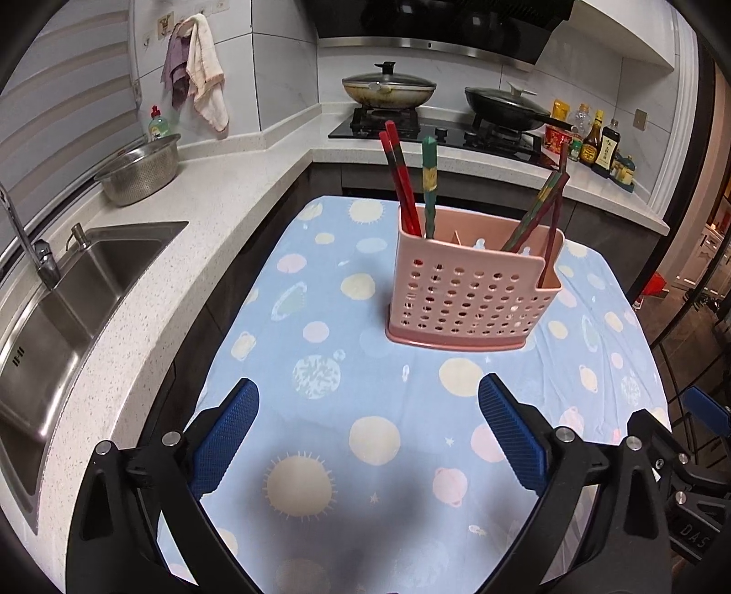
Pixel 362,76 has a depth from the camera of 71.6 cm.
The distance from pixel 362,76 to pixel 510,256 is 86.1 cm.
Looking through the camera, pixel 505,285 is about 24.1 cm away.
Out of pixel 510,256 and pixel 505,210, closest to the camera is pixel 510,256.
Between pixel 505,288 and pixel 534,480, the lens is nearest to pixel 534,480.
